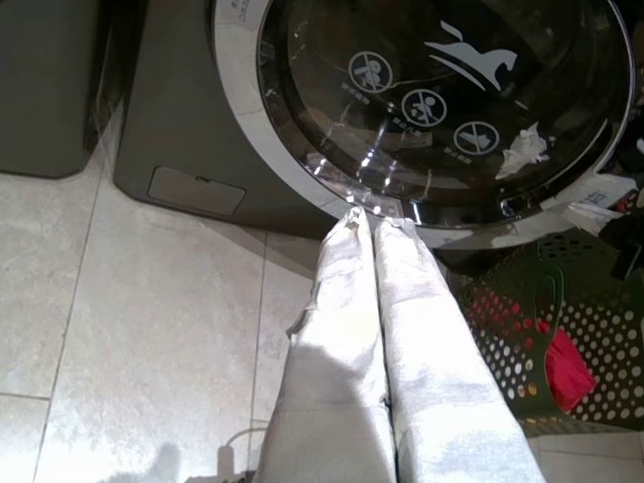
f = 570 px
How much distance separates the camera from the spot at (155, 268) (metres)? 1.067 m.
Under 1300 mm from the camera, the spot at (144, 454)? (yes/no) Yes.
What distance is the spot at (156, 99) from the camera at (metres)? Depth: 0.804 m.
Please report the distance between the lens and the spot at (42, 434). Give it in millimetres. It's about 881 mm away.
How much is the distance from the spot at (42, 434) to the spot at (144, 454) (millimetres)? Around 162 mm, point to point.
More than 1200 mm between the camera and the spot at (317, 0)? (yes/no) No.
